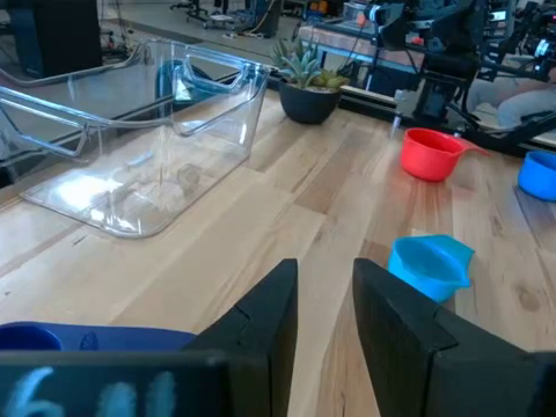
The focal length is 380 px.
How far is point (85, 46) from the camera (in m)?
2.94
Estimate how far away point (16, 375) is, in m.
0.04
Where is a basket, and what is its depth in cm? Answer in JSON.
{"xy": [122, 134], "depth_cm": 25.5}
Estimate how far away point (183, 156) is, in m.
0.32
